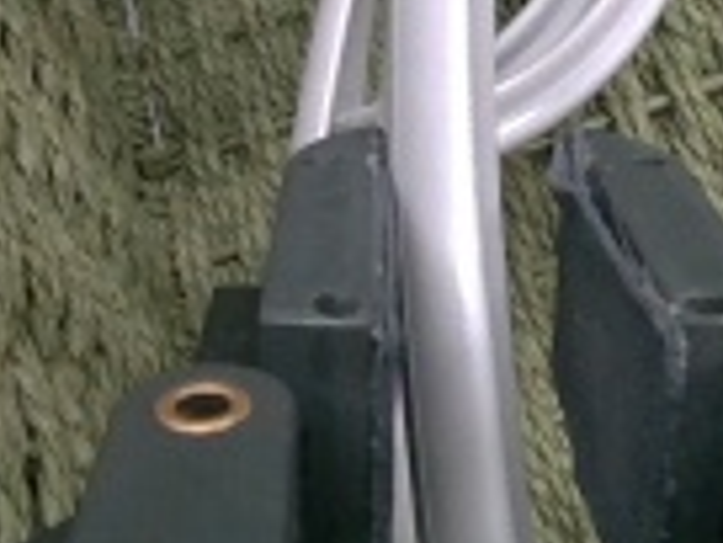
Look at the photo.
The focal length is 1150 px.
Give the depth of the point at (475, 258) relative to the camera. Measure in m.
0.093 meters
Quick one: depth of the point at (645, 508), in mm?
83 millimeters
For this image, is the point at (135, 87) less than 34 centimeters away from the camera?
yep
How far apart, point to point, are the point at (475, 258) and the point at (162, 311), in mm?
132 millimeters
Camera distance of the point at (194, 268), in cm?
22.3 centimeters
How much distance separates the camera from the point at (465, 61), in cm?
9.9 centimeters
